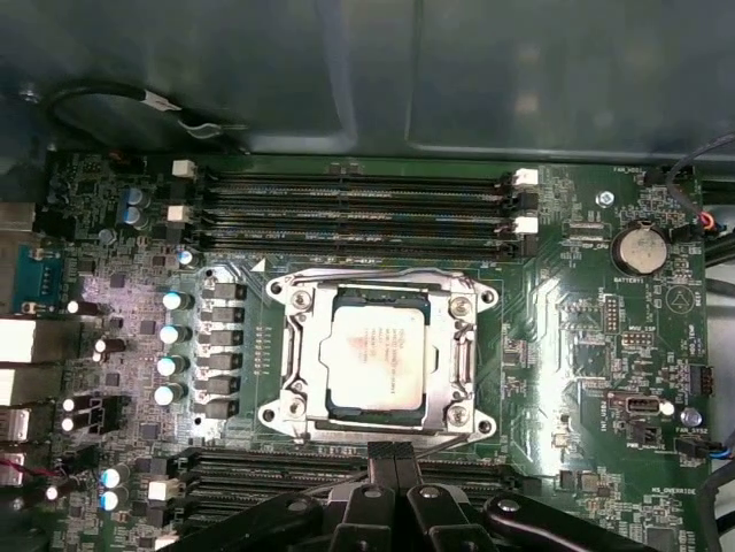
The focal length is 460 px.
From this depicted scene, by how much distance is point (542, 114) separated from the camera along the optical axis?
16.9 cm

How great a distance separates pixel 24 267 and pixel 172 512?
0.126 meters

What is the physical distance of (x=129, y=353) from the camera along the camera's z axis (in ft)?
0.675

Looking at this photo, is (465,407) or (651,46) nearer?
(651,46)

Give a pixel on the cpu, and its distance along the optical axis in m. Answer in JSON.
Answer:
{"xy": [379, 360], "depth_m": 0.193}

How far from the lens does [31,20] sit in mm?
130

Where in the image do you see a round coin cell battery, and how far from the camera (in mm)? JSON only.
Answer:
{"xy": [634, 246], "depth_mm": 196}

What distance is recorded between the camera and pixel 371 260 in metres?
0.205

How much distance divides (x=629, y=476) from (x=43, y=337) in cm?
25.2

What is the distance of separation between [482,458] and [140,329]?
0.162 metres

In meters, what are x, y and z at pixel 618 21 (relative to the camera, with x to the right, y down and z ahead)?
(0.066, -0.068, 0.117)

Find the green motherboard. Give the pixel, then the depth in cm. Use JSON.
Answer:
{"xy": [574, 381], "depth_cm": 19.7}

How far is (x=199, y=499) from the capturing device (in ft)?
0.633

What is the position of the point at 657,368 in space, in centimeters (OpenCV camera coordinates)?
(12.7, 3.8, 19.6)

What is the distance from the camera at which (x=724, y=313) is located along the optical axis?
0.212 meters

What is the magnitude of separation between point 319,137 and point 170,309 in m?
0.100

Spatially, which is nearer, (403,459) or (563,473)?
(403,459)

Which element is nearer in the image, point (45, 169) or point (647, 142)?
point (647, 142)

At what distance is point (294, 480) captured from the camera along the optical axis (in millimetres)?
195

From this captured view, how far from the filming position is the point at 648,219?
203mm
